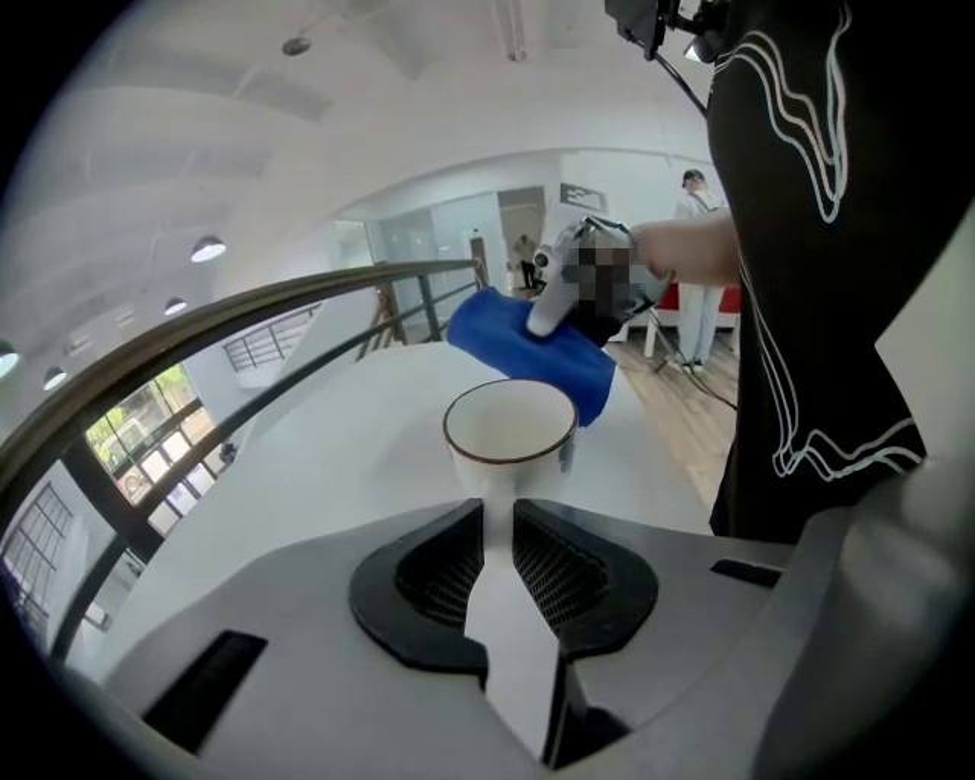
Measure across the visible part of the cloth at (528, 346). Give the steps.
Physical size ≈ 13.6 cm
Edge pixels: (462, 305), (607, 395)
Size in pixels = √((607 − 462)² + (395 − 305)²) = 171 px
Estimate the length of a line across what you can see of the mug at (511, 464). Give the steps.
Physical size ≈ 6.3 cm
Edge pixels: (462, 481), (574, 444)
Size in pixels = √((574 − 462)² + (481 − 444)²) = 118 px
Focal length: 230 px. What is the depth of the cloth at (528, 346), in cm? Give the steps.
Distance = focal length × physical size / size in pixels = 230 × 13.6 / 171 = 18.3 cm
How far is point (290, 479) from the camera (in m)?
0.227
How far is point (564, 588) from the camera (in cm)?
6.6
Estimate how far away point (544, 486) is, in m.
0.116
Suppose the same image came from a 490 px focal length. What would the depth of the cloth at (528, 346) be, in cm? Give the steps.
Distance = focal length × physical size / size in pixels = 490 × 13.6 / 171 = 39.0 cm
